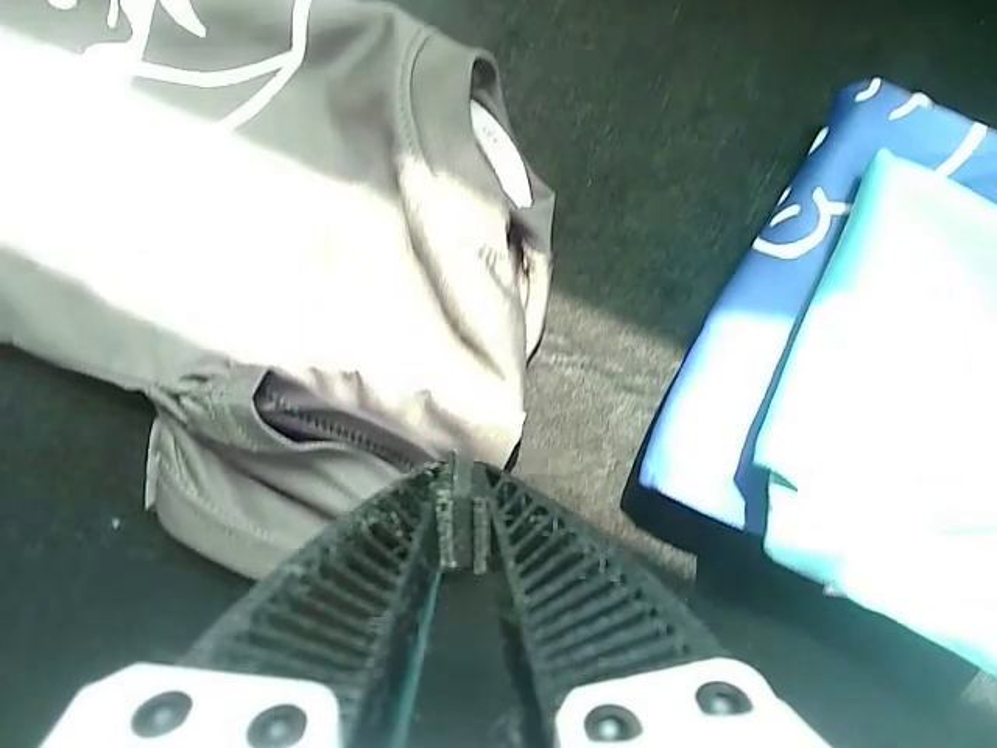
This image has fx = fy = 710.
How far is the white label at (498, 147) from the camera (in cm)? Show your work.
True size: about 4.5 cm
Edge pixels: (472, 99), (529, 205)
Size in the image = sqrt((529 - 472)^2 + (205 - 99)^2) = 120 px
Depth = focal length * true size / size in the image = 710 * 4.5 / 120 = 26.6 cm
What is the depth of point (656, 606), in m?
0.09
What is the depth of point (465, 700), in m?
0.29
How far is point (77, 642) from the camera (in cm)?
28.1
